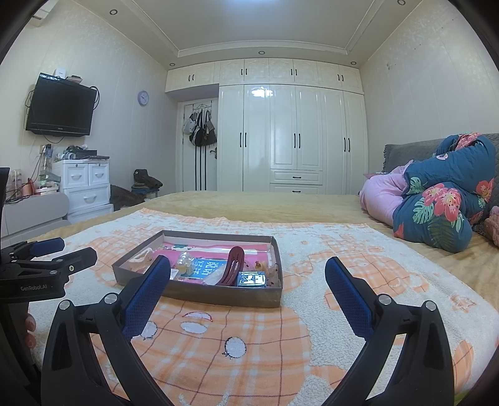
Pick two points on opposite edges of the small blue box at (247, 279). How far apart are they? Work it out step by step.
Actual size: about 4.3 cm
Endpoints: (237, 279), (266, 279)
Apparent size = 266 - 237 = 29 px
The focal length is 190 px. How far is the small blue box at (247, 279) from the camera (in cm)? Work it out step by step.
Distance from the camera = focal length * actual size / apparent size = 190 * 4.3 / 29 = 28.2 cm
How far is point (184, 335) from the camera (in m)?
0.19
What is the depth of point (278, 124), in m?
2.63
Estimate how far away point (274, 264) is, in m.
0.34
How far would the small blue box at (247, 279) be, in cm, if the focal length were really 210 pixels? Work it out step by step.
Distance from the camera = focal length * actual size / apparent size = 210 * 4.3 / 29 = 31.1 cm
